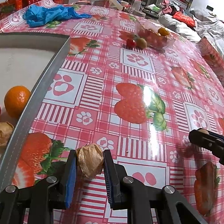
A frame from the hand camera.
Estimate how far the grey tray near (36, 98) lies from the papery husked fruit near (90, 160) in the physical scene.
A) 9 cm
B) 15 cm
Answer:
A)
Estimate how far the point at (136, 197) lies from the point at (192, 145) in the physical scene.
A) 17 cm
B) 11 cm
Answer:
A)
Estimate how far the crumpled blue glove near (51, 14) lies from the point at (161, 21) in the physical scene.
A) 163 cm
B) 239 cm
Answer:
B)
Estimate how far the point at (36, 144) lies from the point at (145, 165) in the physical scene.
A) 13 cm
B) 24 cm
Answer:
A)
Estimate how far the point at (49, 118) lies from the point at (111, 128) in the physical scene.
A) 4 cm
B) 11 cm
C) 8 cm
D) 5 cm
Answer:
C)
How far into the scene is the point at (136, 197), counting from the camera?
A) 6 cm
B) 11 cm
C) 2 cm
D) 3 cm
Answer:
A)
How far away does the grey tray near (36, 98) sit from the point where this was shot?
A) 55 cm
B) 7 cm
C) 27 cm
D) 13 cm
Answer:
D)
